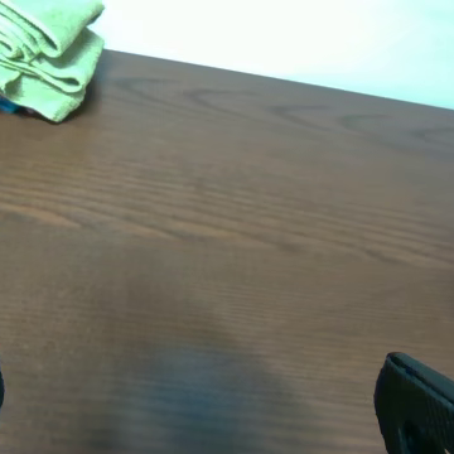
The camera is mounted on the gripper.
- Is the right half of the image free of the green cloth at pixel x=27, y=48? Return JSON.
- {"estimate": "yes"}
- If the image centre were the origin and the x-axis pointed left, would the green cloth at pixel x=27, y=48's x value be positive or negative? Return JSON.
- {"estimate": "positive"}
